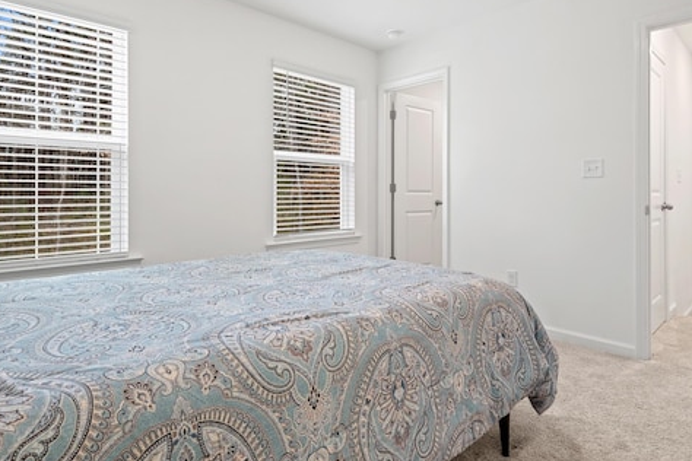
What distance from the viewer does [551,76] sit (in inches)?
120

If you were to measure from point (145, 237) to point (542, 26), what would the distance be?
3055 mm

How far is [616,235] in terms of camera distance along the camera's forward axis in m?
2.82

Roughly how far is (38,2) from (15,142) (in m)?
0.77

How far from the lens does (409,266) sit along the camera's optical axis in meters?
2.07

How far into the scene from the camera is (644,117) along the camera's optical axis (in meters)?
2.64

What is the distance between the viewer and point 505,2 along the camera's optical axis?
3158 mm

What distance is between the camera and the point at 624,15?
2.66m

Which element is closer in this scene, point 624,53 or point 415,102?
point 624,53

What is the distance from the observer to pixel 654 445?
5.93 feet

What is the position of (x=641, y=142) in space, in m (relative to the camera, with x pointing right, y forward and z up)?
(1.83, 2.66, 0.54)

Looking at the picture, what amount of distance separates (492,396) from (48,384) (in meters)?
1.28

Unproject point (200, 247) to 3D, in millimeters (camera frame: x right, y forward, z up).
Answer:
(-991, 3244, -108)

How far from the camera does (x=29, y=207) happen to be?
2614 mm

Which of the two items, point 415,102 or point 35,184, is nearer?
point 35,184

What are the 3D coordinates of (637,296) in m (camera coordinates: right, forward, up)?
(1.81, 2.74, -0.41)

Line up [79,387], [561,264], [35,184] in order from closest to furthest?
[79,387] < [35,184] < [561,264]

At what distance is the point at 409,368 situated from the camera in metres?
1.33

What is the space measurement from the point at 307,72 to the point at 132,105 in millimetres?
1457

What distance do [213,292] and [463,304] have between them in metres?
0.87

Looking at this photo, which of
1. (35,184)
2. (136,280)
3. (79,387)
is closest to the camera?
(79,387)

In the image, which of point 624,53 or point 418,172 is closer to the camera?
point 624,53

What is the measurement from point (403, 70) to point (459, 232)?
1593mm
